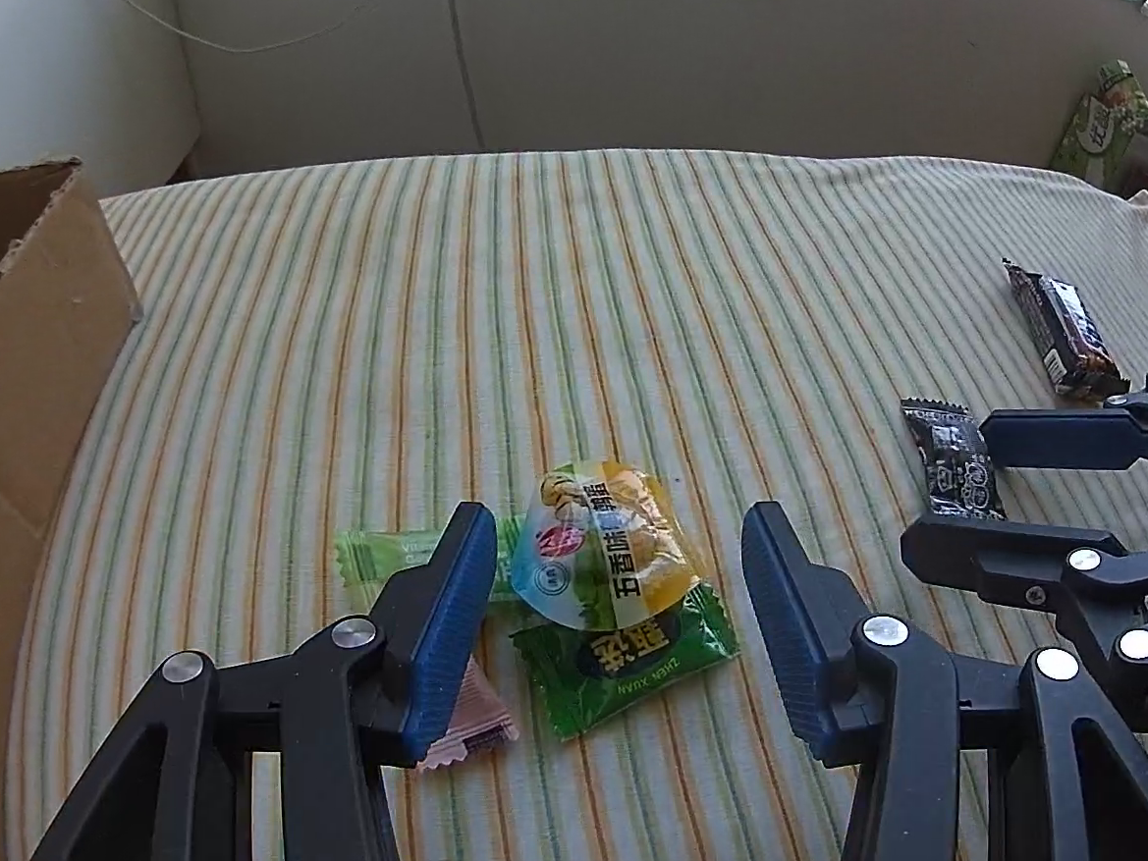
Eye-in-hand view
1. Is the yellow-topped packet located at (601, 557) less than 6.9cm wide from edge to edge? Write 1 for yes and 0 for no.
1
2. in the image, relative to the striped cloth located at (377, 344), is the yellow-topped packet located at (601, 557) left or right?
right
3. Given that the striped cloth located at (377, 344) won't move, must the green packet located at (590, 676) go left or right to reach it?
left
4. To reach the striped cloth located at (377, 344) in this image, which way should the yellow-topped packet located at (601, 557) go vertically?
up
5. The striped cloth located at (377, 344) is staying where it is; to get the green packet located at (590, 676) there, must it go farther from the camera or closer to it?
farther
